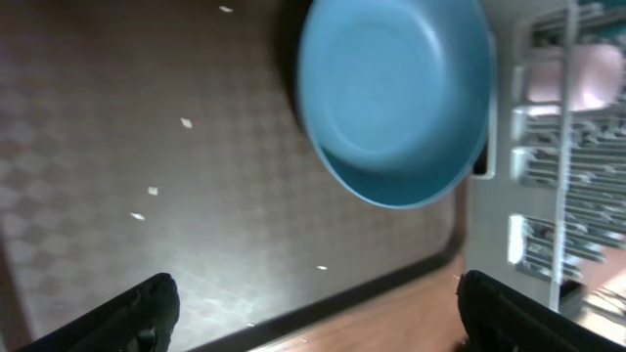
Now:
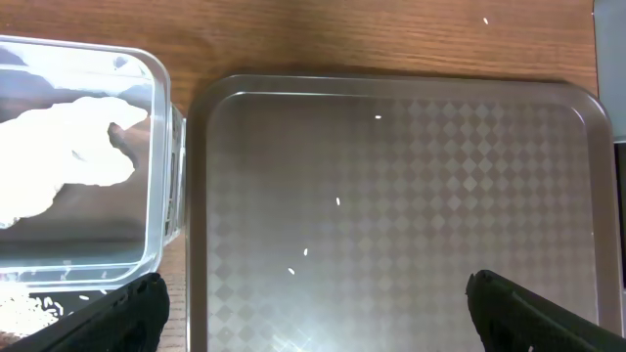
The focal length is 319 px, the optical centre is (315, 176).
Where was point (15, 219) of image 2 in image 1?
out of view
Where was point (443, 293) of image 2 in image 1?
[322, 209]
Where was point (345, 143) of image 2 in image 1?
[186, 44]
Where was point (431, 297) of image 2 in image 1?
[310, 215]
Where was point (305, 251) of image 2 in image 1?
[153, 189]
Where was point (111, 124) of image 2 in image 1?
out of view
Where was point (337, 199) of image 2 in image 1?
[186, 120]
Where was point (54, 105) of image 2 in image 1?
out of view
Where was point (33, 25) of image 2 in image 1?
out of view
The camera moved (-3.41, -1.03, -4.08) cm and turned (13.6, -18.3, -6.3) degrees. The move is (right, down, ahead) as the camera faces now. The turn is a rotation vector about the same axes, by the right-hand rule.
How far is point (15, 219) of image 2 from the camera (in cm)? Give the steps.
Same point in image 1: out of view, so can't triangulate
Depth by eye ≈ 24.0 cm
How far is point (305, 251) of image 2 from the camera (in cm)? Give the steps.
Same point in image 1: (153, 189)
Lens distortion: small
With the camera's turn undone = (153, 189) rotated by (-13.6, 18.3, 6.3) degrees = (259, 251)
Parallax in x = 259 - 305 = -46 px
Pixels from centre = 259 - 315 = -56 px
Depth = (focal length × move right - pixels from centre × move ahead) / parallax = (319 × (-3.41) - (-56) × (-4.08)) / (-46) = (-1087.79 - 228.48) / (-46) = -1316.27 / (-46) = 28.6 cm
